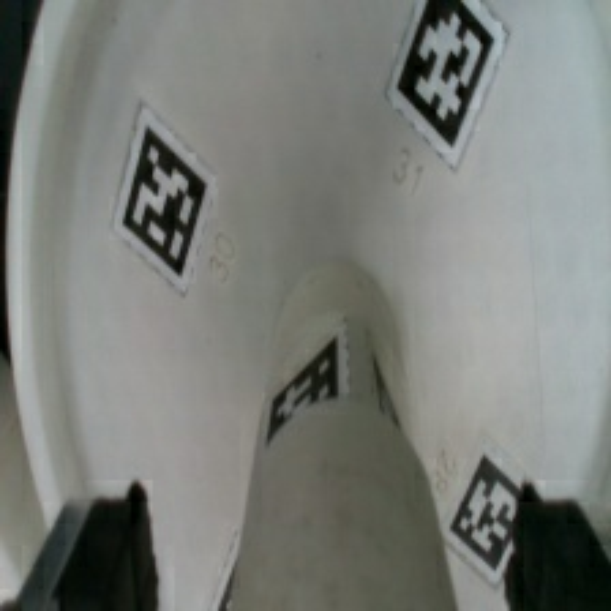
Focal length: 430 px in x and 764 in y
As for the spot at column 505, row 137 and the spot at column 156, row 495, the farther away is the spot at column 156, row 495.
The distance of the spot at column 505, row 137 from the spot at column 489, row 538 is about 80 mm.
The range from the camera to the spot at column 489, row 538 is 154 mm.
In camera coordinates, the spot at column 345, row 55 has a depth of 125 mm.
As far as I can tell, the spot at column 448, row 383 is 144 mm from the camera.
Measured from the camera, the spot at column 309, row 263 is 137 mm away.
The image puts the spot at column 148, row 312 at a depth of 142 mm.
